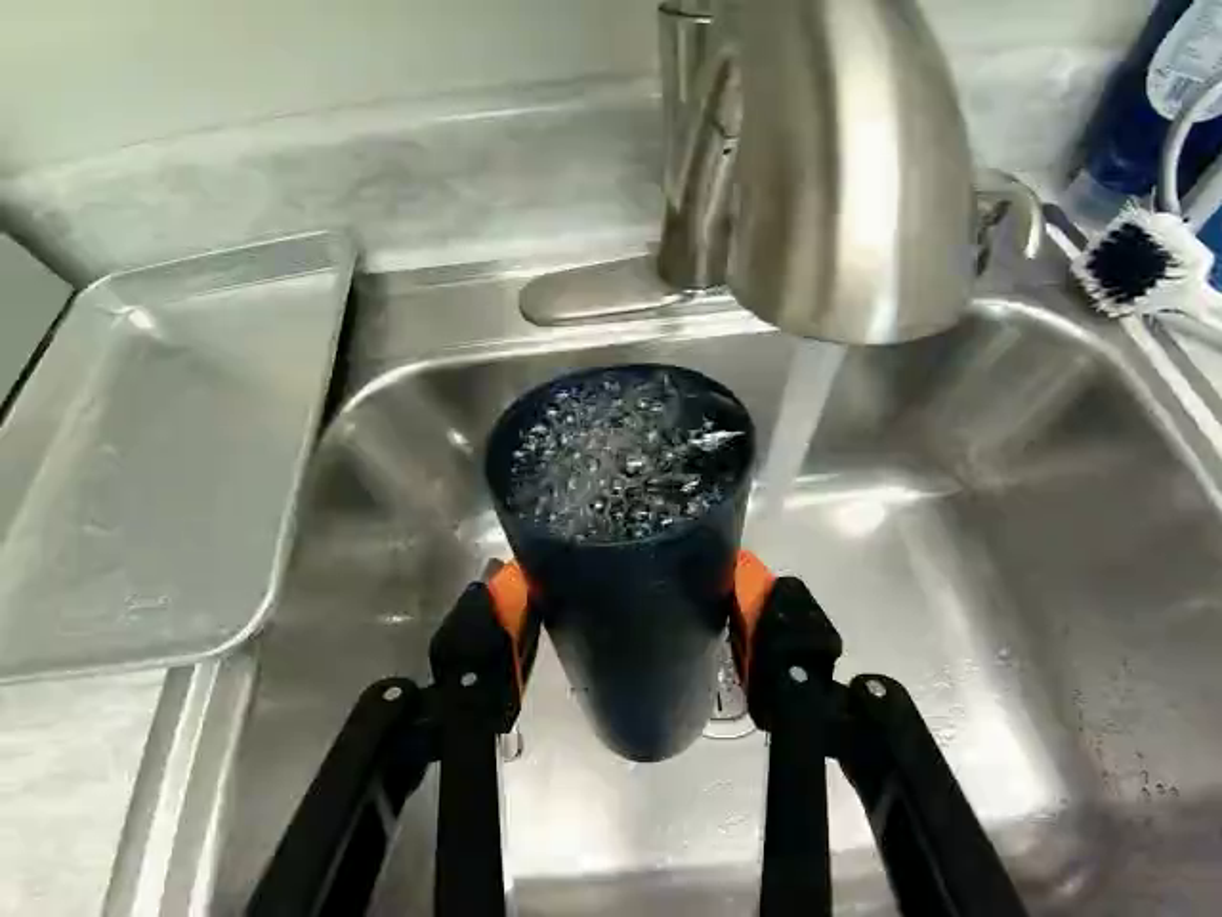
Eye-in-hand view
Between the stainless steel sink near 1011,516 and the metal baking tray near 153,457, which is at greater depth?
Farther: the stainless steel sink

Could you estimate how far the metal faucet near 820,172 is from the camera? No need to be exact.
It's roughly 9 cm from the lens.

